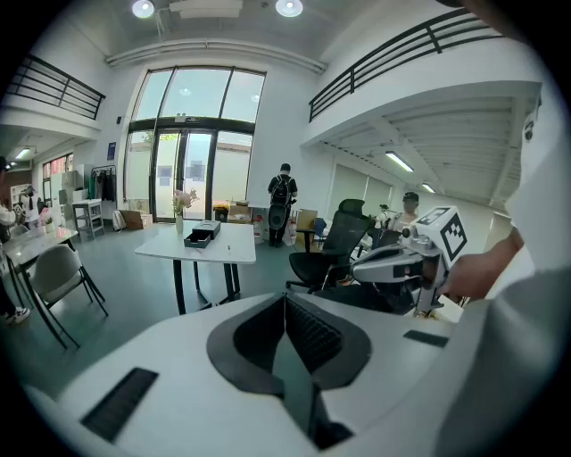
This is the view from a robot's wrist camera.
pixel (322, 162) camera distance = 3.5 m
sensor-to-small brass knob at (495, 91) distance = Not in view
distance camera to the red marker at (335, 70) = No red marker in view
box pixel = (201, 235)
depth to pixel (187, 294) = 1.1 m
